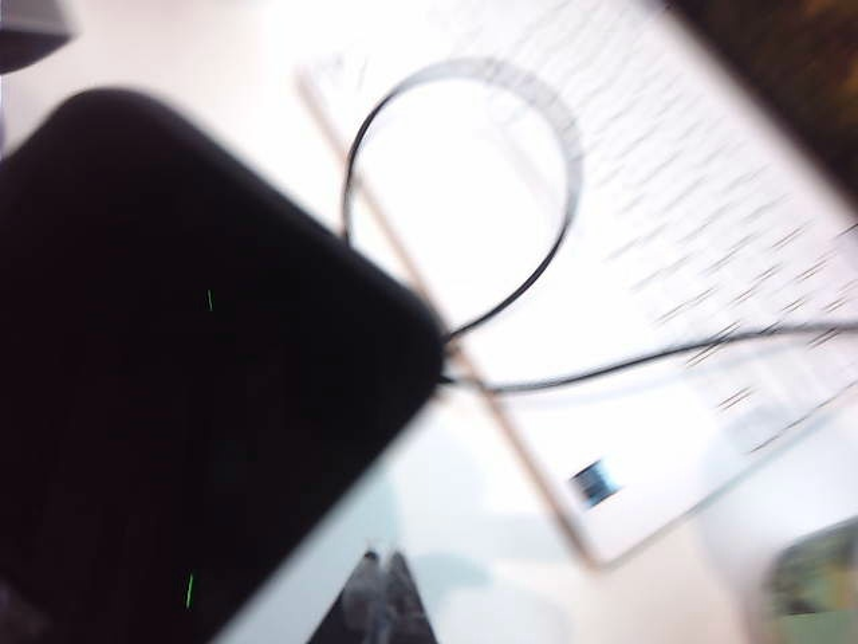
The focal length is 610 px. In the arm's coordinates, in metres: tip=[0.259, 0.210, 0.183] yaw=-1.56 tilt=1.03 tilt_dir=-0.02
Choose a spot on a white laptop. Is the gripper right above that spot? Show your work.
White laptop: at (711, 231)
Going straight down, the gripper lands at: (394, 604)
Offset right in the image ≈ 0.149 m
Offset up in the image ≈ 0.173 m
Image right, in the arm's axes = (cos(yaw), sin(yaw)) = (cos(-1.56), sin(-1.56)) = (0.011, -1.000)
Image up, in the arm's axes = (-sin(yaw), cos(yaw)) = (1.000, 0.011)
Move = offset right × image right + offset up × image up = 0.149 × (0.011, -1.000) + 0.173 × (1.000, 0.011) = (0.175, -0.147) m
Goal = tip + move = (0.259, 0.210) + (0.175, -0.147) = (0.434, 0.063) m
Length of the move = √(0.175² + (-0.147)²) = 0.229 m
Lined up (within 0.02 m)? 0.229 ≥ 0.02, so no
